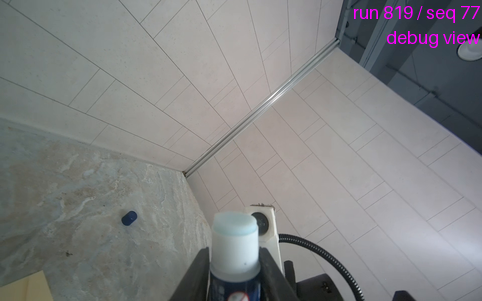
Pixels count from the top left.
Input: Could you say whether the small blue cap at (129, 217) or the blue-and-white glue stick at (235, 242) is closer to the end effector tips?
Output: the blue-and-white glue stick
